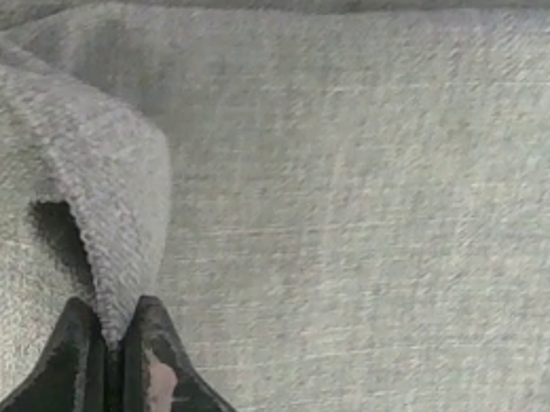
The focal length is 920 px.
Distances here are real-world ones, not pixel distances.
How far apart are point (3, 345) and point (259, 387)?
0.199 ft

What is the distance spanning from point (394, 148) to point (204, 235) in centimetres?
4.4

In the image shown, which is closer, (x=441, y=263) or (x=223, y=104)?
(x=223, y=104)

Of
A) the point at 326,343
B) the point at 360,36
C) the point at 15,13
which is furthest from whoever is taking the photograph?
the point at 326,343

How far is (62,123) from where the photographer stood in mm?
152

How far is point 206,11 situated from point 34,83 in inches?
1.56

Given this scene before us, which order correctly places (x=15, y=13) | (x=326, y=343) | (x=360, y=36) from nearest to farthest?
(x=15, y=13), (x=360, y=36), (x=326, y=343)

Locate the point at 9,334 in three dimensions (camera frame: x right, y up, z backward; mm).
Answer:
(-55, -26, -182)

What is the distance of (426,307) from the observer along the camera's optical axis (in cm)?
21.7

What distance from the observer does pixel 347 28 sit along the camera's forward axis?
0.621ft

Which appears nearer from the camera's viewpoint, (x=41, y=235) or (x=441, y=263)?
(x=41, y=235)

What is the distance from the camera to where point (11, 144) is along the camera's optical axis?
168 mm

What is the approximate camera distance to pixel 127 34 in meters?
0.18

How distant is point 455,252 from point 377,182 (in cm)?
2.7

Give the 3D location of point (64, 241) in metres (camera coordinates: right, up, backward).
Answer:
(-0.041, -0.007, -0.174)

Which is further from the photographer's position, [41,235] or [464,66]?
[464,66]

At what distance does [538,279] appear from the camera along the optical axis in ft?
0.73

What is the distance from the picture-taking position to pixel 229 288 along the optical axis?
0.20 metres

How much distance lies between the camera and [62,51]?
17.1 centimetres

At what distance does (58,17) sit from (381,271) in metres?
0.09

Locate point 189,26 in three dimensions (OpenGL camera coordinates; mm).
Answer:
(-17, 35, -180)

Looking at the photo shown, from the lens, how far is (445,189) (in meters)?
0.21

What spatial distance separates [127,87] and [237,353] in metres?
0.07
